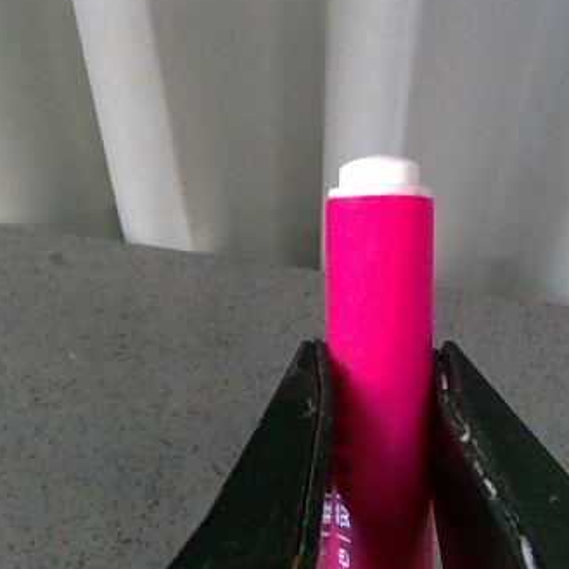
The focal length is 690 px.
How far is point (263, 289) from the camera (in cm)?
45.0
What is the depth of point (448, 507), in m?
0.072
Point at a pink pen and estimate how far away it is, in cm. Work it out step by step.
Position in the image: (376, 531)
Edge pixels: (334, 382), (431, 383)
Apparent span = √((431 − 334)² + (383 − 382)²) = 97 px
Physical span ≈ 1.3 cm
Distance from the camera = focal length × physical span / apparent span = 690 × 1.3 / 97 = 9.2 cm
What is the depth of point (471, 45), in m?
0.358
